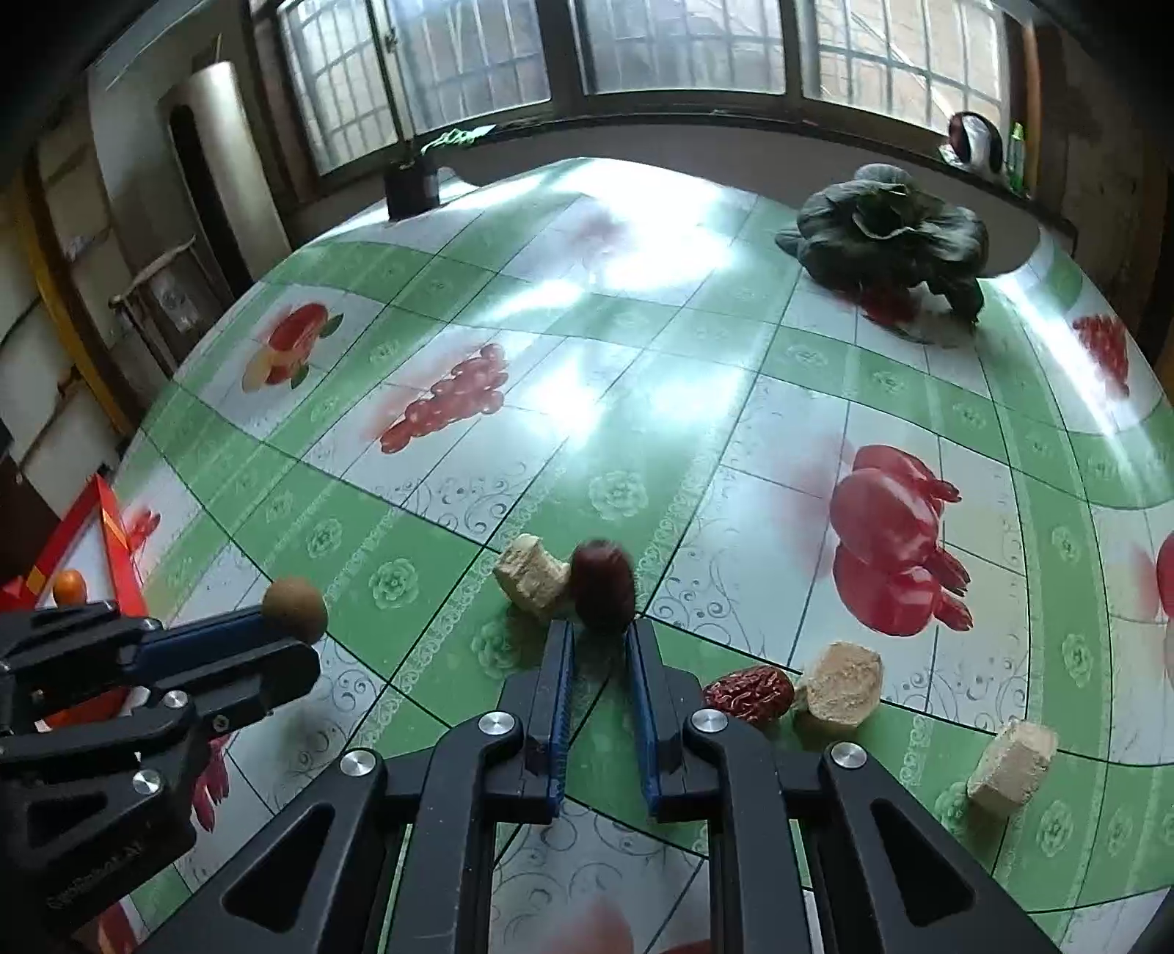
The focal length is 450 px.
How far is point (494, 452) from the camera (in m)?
0.190
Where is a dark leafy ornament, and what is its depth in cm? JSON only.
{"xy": [870, 233], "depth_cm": 22.1}
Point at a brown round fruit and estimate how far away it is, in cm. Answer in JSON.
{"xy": [601, 584], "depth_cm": 12.2}
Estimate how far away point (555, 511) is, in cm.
16.6
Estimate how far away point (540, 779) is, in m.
0.071
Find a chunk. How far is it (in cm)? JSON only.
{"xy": [837, 690], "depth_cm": 10.0}
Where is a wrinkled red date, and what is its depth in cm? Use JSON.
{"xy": [756, 693], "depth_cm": 10.6}
